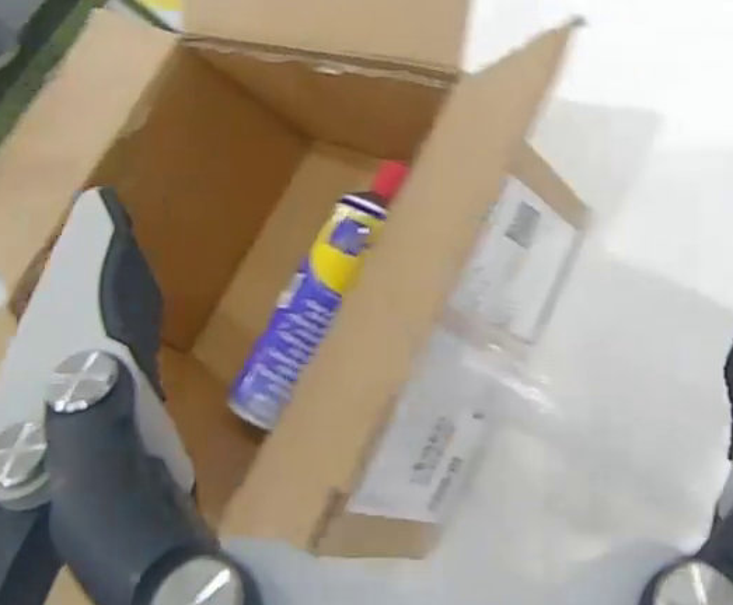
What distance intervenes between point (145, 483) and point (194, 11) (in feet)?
1.633

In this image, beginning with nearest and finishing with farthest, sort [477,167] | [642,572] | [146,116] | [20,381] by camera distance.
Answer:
1. [642,572]
2. [20,381]
3. [477,167]
4. [146,116]

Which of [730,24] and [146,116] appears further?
[146,116]

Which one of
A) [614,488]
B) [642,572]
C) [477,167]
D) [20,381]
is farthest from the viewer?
[614,488]

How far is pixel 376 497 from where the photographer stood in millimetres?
379

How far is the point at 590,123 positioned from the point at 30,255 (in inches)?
16.37

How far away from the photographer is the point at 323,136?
1.909ft

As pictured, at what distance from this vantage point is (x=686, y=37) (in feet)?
1.357

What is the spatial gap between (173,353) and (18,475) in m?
0.533

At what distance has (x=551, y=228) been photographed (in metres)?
0.389

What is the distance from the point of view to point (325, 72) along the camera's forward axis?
15.13 inches

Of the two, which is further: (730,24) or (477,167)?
(730,24)

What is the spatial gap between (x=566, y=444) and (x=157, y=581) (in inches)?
13.79

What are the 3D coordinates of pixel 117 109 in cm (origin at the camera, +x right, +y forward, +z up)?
(-19.7, 52.9, 14.9)

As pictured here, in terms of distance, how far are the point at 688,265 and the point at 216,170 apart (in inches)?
15.16

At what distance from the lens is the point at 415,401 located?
1.205 feet

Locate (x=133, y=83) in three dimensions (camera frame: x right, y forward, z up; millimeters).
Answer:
(-188, 531, 171)

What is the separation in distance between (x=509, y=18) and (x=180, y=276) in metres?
0.353

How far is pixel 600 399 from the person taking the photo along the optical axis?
38.6 centimetres

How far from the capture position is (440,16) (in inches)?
11.79

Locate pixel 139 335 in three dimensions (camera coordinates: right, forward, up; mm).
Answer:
(-33, 106, -4)

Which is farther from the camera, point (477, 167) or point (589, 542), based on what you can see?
point (589, 542)

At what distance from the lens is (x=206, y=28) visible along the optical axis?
0.487 metres
